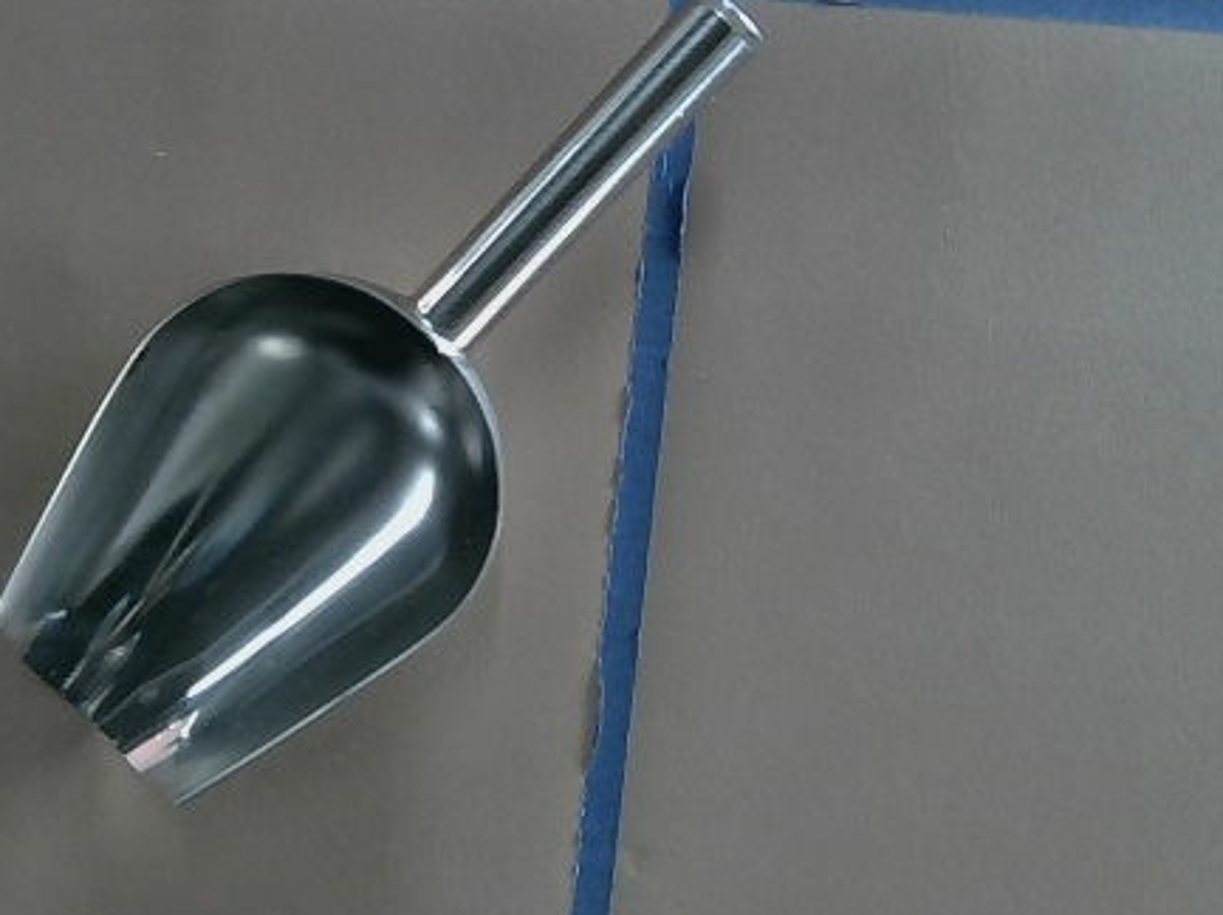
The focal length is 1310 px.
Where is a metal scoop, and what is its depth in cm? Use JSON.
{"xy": [272, 509], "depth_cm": 31.7}
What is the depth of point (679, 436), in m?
0.337
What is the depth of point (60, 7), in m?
0.346
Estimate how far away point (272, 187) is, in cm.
34.3
